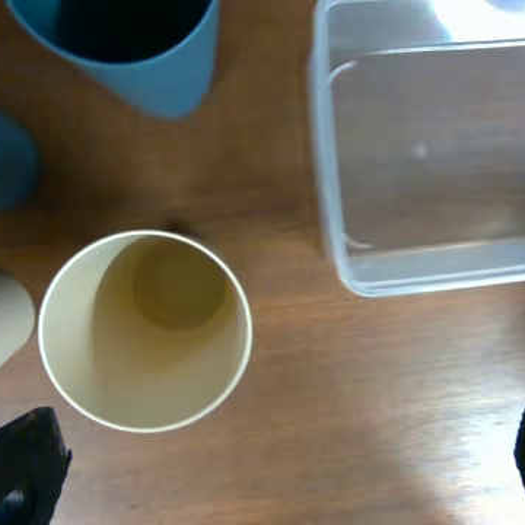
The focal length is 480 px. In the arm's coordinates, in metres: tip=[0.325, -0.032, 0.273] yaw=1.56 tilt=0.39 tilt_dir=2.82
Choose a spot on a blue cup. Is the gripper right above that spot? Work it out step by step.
Blue cup: pixel (140, 43)
Where the gripper would land: (250, 275)
Gap right in the picture ≈ -0.082 m
Gap up in the picture ≈ 0.174 m
Picture right, in the arm's axes = (cos(yaw), sin(yaw)) = (cos(1.56), sin(1.56)) = (0.011, 1.000)
Picture up, in the arm's axes = (-sin(yaw), cos(yaw)) = (-1.000, 0.011)
Move = gap right * picture right + gap up * picture up = -0.082 * (0.011, 1.000) + 0.174 * (-1.000, 0.011) = (-0.175, -0.080) m
Target = tip + move = (0.325, -0.032) + (-0.175, -0.080) = (0.150, -0.112) m
Length of the move = sqrt((-0.175)^2 + (-0.080)^2) = 0.192 m
Lined up (within 0.02 m)? 0.192 >= 0.02, so no
